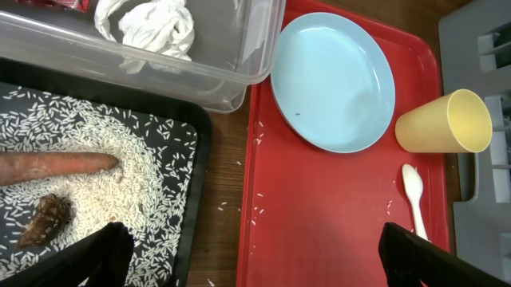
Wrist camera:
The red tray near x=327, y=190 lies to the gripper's right.
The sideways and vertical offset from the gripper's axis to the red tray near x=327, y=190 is 0.089 meters right and 0.120 meters down.
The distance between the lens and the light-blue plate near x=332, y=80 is 0.343 meters.
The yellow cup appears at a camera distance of 0.285 meters.
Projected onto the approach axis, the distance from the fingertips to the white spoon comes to 0.228 meters.
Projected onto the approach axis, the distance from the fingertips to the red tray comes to 0.191 meters.
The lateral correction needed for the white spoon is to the right.
